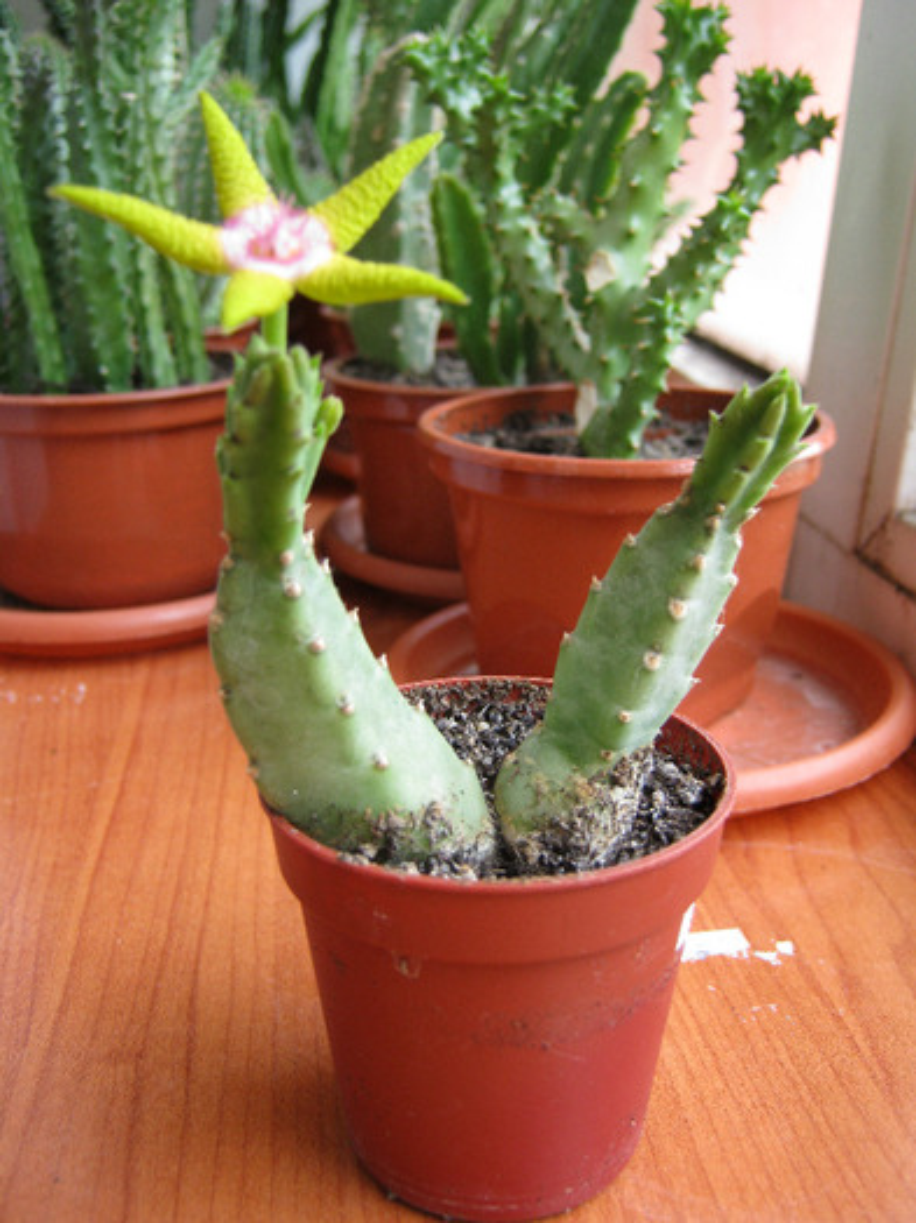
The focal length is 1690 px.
Prompt: What's farther from the viewpoint: the round saucer @ x=383, y=567 or the tall cactus @ x=304, y=616?
Response: round saucer

Prompt: Let me know the depth of the spot at pixel x=346, y=676. Report lengths in millimetres. Roughly is fine. Leave out the unit.
Response: 223

Prompt: Compare the depth of the ribbed cactus stem @ x=318, y=648 and the large terracotta pot @ x=583, y=534; which is closer to the camera?
Response: ribbed cactus stem

Prompt: Tell me the distance from the camera to the terracotta plastic pot @ x=497, y=1014. Report lengths in millimetres. Roughly is fine. Leave out the unit.
Response: 224

Prompt: How far into the scene is the spot at pixel x=52, y=686, counting from the camera? Report lengths in millimetres. Roughly is fine. Leave out the unit.
Response: 404

Prompt: What's the depth of the spot at pixel x=700, y=851 in this frame? Report lengths in millimetres. Roughly is fine. Leave out the unit.
Response: 228

Prompt: How far from the camera would you say the spot at pixel x=858, y=916 is? Report lengths in millimetres. Roughly is fine. Leave out the unit.
Response: 302

Prompt: What's the distance between the terracotta plastic pot @ x=497, y=1014 and the round saucer @ x=383, y=567? Report lengths in millimetres. Roughly is fine. Leave out the unit.
Response: 236

